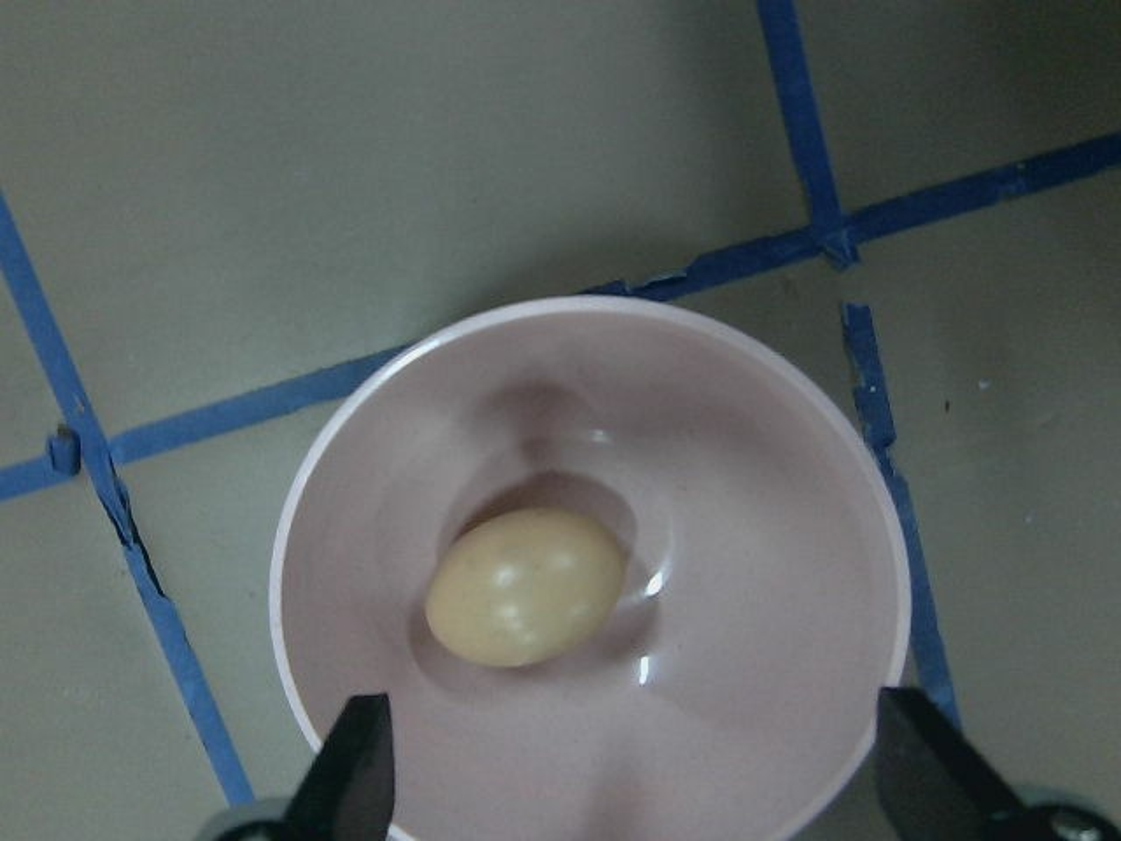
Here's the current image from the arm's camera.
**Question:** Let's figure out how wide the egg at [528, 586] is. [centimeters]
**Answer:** 5.8 centimeters

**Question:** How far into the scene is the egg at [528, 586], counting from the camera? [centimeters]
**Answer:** 22.3 centimeters

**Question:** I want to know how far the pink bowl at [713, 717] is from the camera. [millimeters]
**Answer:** 228 millimeters

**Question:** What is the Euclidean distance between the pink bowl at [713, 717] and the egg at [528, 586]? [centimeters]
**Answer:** 6.5 centimeters

